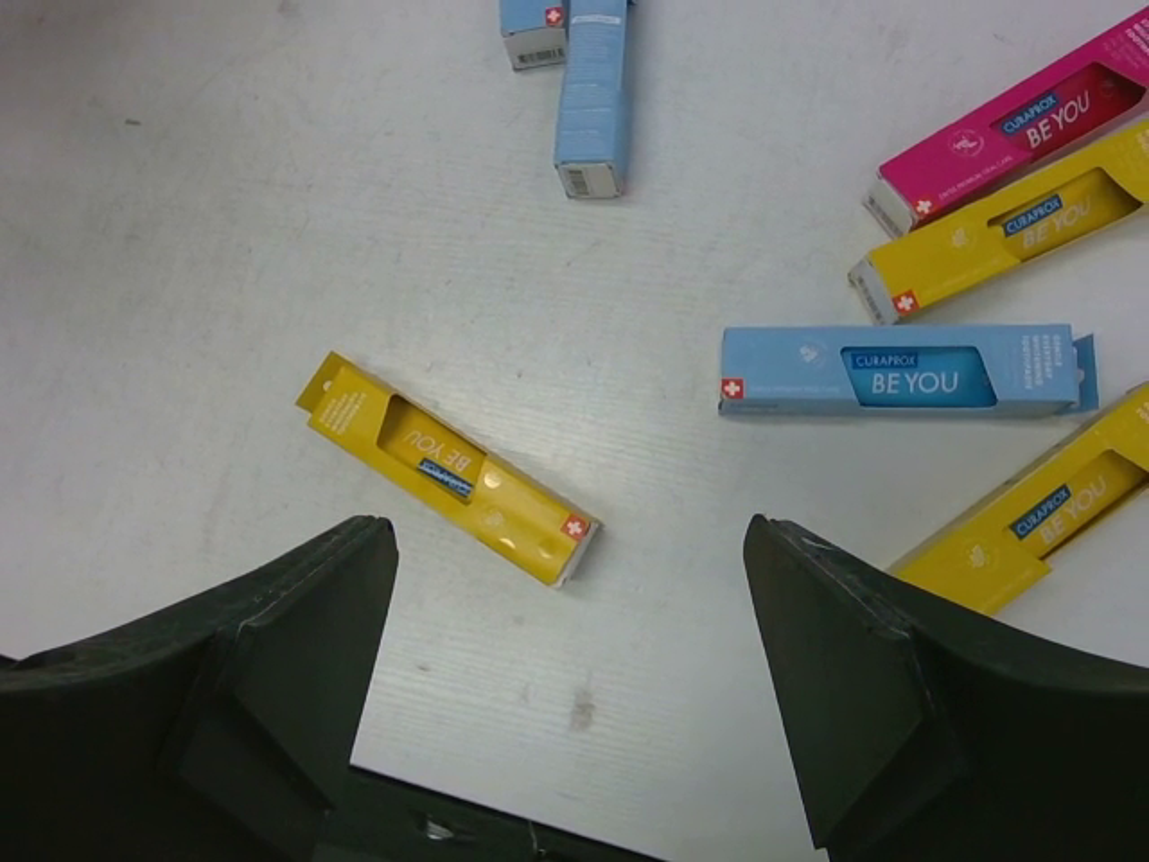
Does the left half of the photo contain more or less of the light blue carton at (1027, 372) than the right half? Less.
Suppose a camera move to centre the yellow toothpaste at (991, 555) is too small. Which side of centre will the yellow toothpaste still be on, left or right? Right.
